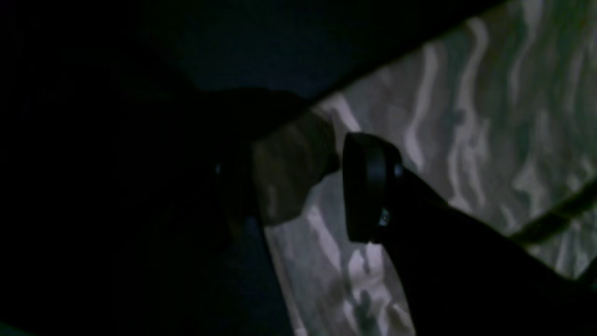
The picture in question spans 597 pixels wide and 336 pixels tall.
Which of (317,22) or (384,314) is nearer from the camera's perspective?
(317,22)

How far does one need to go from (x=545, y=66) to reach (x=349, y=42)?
14.6cm

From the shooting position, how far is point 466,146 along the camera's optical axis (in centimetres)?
17.4

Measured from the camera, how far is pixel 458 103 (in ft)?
0.53

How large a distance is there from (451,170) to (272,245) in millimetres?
133

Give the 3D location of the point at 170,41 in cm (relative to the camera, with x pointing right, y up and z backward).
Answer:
(-6.1, 6.0, -11.6)

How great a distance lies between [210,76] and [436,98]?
13.2 centimetres

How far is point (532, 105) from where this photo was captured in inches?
6.97

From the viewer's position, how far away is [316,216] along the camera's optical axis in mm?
162

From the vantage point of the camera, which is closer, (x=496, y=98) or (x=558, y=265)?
(x=496, y=98)

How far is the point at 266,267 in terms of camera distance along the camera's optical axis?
0.16 meters

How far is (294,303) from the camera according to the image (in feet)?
0.58

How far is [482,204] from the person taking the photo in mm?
194

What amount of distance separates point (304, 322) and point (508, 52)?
22.9 cm

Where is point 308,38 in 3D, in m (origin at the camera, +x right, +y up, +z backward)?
(0.003, 0.068, -0.129)

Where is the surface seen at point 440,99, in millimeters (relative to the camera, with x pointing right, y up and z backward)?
(85, 44, -158)

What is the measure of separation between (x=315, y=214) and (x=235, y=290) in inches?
2.84

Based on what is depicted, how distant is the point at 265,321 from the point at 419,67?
0.637ft

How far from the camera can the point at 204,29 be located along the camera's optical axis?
118mm

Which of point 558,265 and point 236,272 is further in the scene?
point 558,265

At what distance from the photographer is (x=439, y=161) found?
0.565 feet
